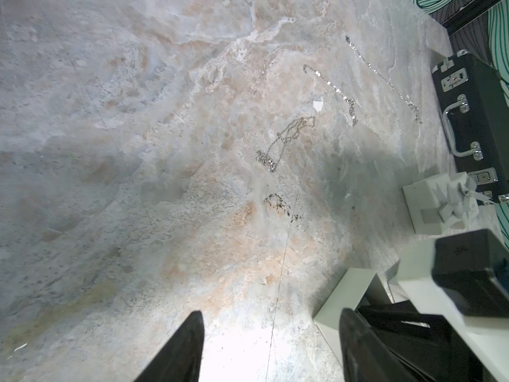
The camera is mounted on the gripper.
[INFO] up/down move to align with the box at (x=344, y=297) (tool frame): 10 cm down
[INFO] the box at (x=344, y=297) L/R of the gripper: right
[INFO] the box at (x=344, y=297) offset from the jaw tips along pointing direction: 9 cm
